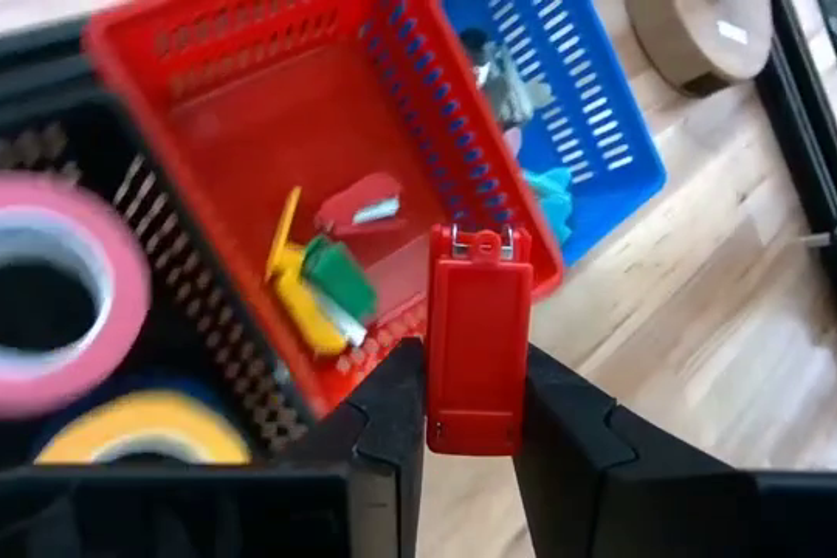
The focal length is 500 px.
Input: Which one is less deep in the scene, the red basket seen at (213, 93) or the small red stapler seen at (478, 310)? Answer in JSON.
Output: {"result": "small red stapler"}
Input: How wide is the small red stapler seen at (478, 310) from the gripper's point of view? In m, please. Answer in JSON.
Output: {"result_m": 0.017}
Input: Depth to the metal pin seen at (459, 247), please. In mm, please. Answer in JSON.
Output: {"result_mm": 88}
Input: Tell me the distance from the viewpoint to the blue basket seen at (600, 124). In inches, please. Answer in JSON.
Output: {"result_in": 10.9}
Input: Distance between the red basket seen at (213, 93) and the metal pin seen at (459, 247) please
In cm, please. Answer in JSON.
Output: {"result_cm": 16.7}
